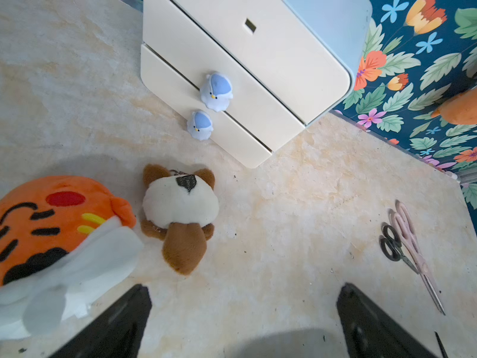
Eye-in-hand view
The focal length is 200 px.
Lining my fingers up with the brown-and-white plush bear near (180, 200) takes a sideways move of 63 mm left.
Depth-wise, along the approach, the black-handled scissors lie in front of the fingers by 225 mm.
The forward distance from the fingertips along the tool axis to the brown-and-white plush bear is 98 mm.
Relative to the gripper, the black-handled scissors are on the right.
